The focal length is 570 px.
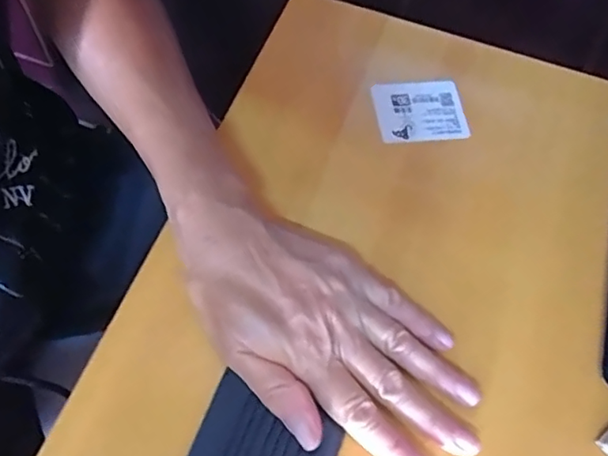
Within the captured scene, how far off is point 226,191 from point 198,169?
19 millimetres

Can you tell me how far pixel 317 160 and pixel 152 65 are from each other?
0.12 meters

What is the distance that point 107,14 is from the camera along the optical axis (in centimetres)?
33.0

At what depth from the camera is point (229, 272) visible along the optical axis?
11.24 inches

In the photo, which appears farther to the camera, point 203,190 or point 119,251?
point 119,251

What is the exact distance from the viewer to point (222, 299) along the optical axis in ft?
0.93

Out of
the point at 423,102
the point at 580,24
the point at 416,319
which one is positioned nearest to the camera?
the point at 416,319

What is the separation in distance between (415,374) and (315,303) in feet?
0.21

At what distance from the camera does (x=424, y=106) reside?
0.40 metres

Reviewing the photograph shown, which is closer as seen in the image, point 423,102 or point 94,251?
point 423,102

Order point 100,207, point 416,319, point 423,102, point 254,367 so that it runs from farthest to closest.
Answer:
point 100,207 → point 423,102 → point 416,319 → point 254,367

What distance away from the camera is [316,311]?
28.4cm

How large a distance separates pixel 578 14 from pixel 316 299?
0.47 m

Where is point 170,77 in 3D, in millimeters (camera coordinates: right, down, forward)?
(-77, -86, 331)

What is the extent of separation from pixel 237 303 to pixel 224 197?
0.06 metres

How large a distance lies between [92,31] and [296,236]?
6.54 inches

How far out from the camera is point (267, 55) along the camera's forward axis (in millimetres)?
418

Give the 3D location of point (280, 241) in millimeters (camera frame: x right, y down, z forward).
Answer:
(-13, 7, 301)

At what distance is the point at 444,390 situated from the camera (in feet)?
0.96

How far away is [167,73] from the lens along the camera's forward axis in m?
0.33

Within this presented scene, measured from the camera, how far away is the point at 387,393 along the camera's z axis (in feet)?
0.92

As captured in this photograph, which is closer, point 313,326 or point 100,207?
point 313,326

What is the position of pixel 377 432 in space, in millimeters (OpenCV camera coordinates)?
(35, 99, 274)
